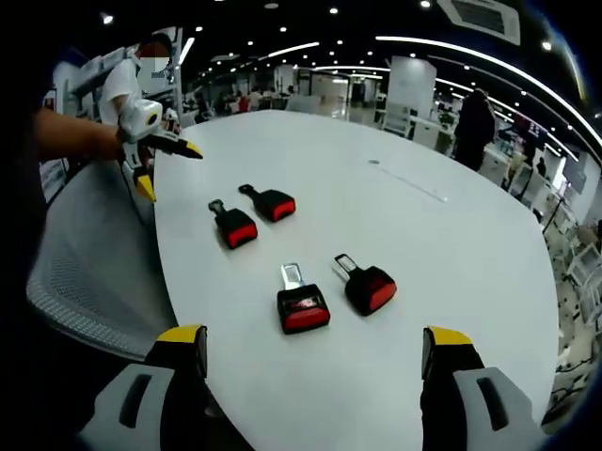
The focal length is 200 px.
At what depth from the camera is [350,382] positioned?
0.157m

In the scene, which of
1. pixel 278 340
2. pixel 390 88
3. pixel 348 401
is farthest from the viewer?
pixel 390 88

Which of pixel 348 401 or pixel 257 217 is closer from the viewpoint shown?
pixel 348 401

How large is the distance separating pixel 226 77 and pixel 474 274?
238.71 inches

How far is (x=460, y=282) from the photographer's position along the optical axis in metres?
0.244

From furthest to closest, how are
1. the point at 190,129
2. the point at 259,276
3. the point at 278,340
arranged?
the point at 190,129
the point at 259,276
the point at 278,340

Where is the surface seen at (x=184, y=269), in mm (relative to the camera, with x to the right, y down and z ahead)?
(-184, 54, 257)

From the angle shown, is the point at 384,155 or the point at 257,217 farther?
the point at 384,155

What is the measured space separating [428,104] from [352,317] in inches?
178.69

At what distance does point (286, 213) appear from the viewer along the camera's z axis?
34.8cm

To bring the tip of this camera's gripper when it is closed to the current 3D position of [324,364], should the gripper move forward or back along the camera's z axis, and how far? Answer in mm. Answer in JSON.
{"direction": "forward", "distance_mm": 49}

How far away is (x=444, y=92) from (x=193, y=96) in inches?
236.78

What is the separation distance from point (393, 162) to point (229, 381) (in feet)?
2.313

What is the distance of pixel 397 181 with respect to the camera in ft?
1.596

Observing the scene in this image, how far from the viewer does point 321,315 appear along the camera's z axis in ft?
0.652

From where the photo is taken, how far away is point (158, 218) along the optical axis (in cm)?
35.0

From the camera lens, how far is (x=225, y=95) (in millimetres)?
3901

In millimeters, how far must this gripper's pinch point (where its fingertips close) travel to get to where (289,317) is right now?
75

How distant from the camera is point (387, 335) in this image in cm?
19.5

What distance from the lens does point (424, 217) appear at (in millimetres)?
368

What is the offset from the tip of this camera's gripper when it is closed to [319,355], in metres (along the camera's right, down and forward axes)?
(0.009, 0.066, 0.056)

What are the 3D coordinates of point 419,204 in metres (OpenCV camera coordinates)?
(0.259, -0.067, 0.405)

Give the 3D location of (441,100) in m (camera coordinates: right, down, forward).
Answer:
(2.909, -2.895, 2.859)

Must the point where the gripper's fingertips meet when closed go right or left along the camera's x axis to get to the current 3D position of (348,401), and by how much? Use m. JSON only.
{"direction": "right", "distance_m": 0.036}

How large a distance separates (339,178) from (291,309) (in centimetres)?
36.2

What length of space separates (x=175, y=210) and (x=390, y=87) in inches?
180.78

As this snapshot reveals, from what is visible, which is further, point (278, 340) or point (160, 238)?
point (160, 238)
